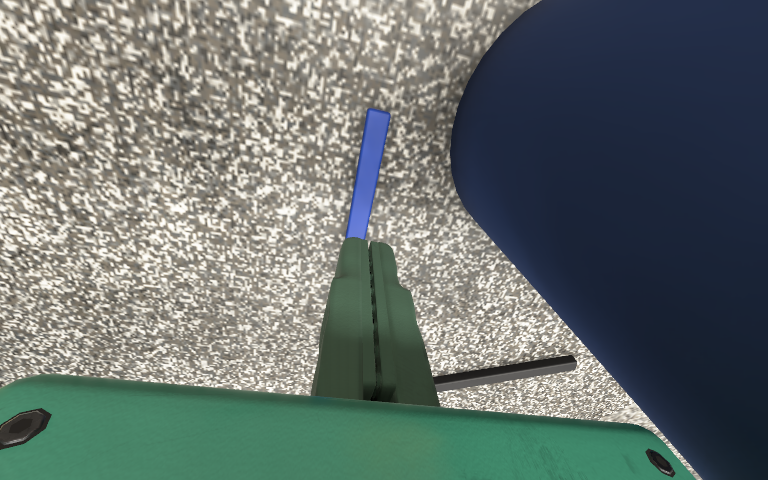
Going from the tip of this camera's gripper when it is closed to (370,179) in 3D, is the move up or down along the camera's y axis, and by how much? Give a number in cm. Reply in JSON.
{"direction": "up", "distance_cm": 3.9}

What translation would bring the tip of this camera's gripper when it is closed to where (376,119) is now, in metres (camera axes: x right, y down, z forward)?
(0.007, -0.070, 0.015)

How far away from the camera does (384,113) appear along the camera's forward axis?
0.525 ft

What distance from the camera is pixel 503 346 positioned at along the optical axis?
27.7cm

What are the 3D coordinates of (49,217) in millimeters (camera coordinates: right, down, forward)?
(-218, -15, 183)

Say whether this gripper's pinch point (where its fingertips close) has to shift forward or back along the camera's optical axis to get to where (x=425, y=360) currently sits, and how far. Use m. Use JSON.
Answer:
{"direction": "back", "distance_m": 0.074}

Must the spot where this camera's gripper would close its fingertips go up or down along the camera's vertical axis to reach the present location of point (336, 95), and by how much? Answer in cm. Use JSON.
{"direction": "up", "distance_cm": 8.4}

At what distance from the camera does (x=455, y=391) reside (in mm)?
306

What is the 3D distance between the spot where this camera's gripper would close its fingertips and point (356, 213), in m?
0.046

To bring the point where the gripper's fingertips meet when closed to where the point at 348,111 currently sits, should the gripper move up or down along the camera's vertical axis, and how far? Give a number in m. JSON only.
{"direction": "up", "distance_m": 0.077}

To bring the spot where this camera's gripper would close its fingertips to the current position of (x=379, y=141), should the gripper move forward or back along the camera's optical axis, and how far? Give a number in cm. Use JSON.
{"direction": "forward", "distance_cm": 2.1}

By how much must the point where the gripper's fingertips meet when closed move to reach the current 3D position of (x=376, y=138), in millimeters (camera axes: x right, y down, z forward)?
(6, -61, 20)

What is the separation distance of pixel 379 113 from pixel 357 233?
0.078 meters

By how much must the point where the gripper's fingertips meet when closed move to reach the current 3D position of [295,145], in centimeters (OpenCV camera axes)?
(-4.4, -5.9, 2.8)

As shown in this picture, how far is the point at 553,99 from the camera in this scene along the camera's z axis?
0.089m

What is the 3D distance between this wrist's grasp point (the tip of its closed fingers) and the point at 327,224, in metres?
0.063

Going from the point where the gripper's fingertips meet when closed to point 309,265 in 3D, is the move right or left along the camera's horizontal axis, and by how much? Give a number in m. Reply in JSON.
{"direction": "left", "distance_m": 0.046}

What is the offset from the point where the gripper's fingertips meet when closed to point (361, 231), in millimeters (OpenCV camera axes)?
(-5, -6, 48)
